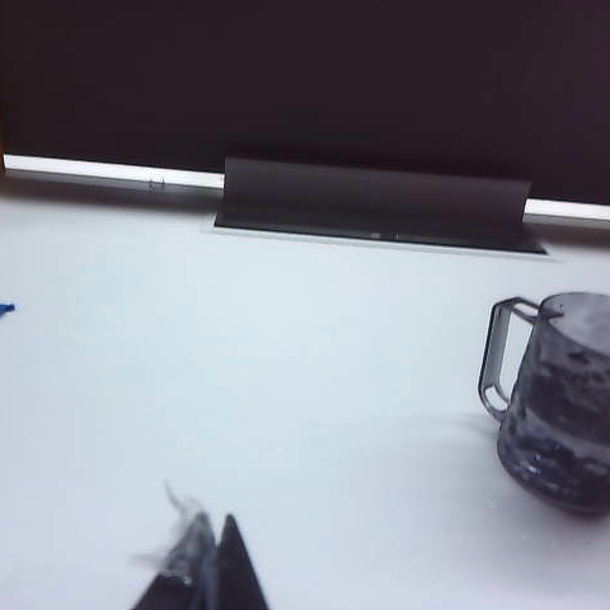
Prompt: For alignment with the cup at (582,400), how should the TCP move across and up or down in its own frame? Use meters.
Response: Right 0.162 m; down 0.100 m

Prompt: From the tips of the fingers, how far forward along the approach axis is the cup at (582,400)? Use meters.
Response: 0.164 m

